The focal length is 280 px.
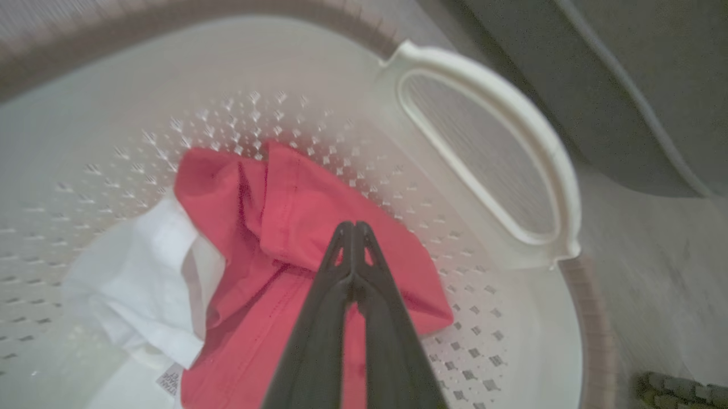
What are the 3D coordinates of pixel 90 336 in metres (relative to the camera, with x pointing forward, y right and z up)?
(0.158, -0.164, -0.086)

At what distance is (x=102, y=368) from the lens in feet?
0.536

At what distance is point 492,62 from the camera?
33.6cm

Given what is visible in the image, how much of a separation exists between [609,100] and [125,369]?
1.476ft

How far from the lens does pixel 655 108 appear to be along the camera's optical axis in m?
0.235

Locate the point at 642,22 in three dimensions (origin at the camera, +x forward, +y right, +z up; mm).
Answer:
(208, 230, 141)

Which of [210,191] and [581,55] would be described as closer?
[210,191]

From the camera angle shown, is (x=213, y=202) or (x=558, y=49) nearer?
(x=213, y=202)

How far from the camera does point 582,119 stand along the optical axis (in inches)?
11.24

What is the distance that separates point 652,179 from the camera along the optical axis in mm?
273

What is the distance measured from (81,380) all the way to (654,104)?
483 mm

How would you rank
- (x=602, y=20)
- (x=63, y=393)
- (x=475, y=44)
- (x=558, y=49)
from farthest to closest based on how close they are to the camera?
1. (x=475, y=44)
2. (x=558, y=49)
3. (x=602, y=20)
4. (x=63, y=393)

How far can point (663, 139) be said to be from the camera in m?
0.245

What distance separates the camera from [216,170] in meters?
0.162

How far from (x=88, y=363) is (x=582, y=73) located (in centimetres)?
45.2

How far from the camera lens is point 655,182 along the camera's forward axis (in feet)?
0.893

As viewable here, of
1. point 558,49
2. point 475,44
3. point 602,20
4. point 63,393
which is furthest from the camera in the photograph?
point 475,44

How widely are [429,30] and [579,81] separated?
18.5 cm

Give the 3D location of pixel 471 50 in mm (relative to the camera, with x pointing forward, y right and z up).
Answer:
(345, 140, 184)

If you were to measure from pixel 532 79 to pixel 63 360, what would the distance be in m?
0.453

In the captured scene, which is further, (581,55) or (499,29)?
(499,29)

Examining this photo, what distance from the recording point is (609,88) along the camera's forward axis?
25.1 centimetres
